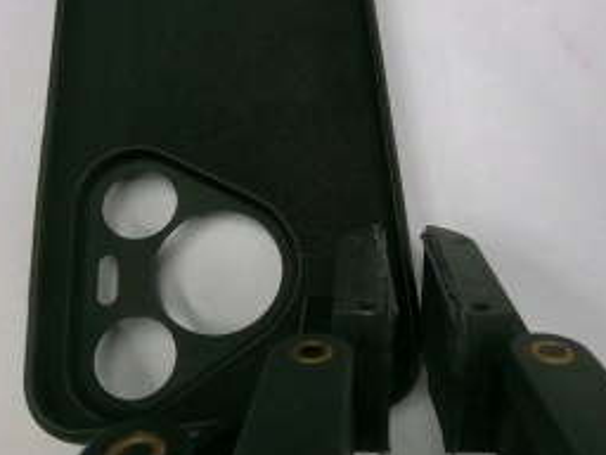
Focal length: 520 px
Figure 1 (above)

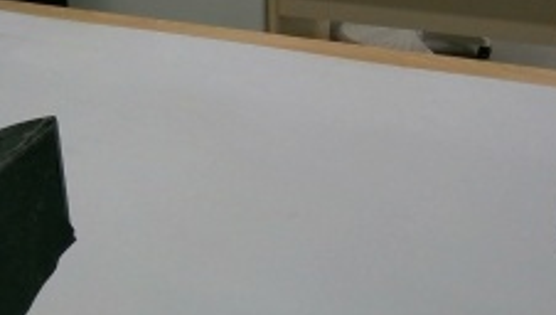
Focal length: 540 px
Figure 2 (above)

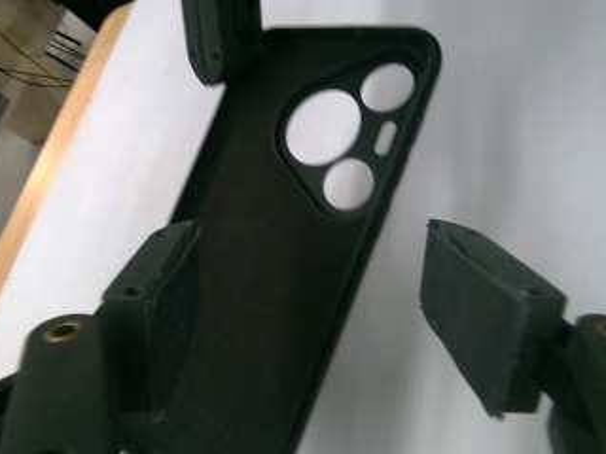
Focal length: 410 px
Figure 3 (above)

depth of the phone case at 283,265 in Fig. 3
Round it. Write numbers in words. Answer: Fourteen centimetres.
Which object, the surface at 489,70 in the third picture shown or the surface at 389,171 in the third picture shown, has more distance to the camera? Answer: The surface at 489,70 in the third picture shown.
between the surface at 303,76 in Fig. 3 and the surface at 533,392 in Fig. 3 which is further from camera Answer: The surface at 303,76 in Fig. 3.
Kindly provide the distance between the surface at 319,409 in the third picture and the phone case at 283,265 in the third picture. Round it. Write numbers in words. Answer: Nine centimetres.
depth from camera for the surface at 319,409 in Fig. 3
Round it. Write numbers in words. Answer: Nineteen centimetres.
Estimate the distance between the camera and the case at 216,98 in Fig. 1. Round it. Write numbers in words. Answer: Twelve centimetres.
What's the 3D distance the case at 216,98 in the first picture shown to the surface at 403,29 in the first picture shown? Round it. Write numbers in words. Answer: Five centimetres.
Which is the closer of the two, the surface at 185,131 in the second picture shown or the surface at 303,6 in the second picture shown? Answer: The surface at 185,131 in the second picture shown.
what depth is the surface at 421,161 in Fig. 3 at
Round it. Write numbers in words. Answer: Twenty-three centimetres.
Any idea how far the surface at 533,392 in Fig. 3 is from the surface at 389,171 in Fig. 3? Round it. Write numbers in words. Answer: Seven centimetres.
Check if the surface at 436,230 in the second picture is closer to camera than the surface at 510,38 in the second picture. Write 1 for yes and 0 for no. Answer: 1
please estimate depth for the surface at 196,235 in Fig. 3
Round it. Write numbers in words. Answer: Ten centimetres.
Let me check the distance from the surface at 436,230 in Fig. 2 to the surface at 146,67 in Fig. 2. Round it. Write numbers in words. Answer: Twenty-eight centimetres.
